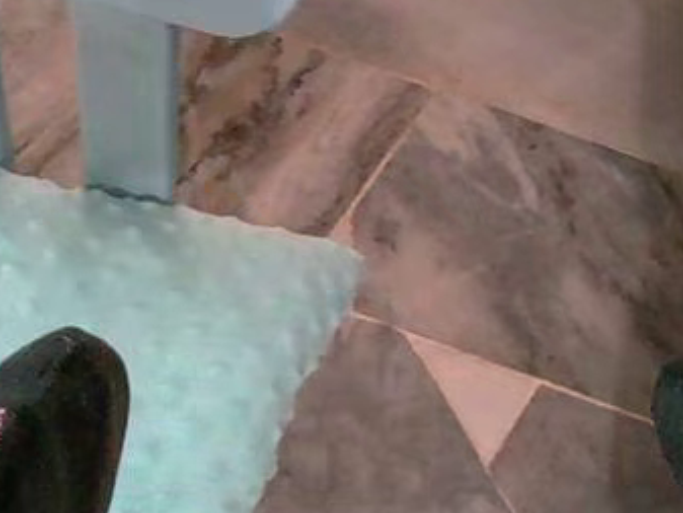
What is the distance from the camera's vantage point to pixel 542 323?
2.804ft

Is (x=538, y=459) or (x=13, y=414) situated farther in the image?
(x=538, y=459)

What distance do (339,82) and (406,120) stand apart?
0.303ft

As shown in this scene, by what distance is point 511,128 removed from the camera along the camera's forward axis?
0.967 meters

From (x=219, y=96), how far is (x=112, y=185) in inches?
21.96

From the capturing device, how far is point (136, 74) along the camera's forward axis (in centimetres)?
36.8

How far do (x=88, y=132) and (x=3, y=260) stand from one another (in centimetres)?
7.3

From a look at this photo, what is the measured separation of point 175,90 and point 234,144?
0.549m

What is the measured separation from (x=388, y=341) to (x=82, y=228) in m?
0.473

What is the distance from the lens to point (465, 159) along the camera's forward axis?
0.942 metres

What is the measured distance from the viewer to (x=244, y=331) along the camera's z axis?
1.276 ft

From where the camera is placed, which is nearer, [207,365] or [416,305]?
[207,365]

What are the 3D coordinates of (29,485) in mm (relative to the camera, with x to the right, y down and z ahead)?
(-27, 20, 70)

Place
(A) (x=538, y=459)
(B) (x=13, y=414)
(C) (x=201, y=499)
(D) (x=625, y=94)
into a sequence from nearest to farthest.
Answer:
1. (B) (x=13, y=414)
2. (C) (x=201, y=499)
3. (A) (x=538, y=459)
4. (D) (x=625, y=94)

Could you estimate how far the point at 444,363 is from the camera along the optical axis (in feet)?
2.696

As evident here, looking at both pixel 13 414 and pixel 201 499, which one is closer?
pixel 13 414

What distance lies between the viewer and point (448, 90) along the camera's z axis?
985 mm

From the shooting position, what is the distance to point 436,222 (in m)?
0.900

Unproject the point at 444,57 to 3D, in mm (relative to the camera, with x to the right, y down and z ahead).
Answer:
(122, -237, 1007)

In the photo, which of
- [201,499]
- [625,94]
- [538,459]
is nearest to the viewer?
[201,499]

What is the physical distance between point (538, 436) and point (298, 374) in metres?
0.473

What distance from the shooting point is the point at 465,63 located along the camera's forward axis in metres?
1.006

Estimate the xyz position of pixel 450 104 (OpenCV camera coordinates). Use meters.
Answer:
(0.126, -0.175, 0.976)
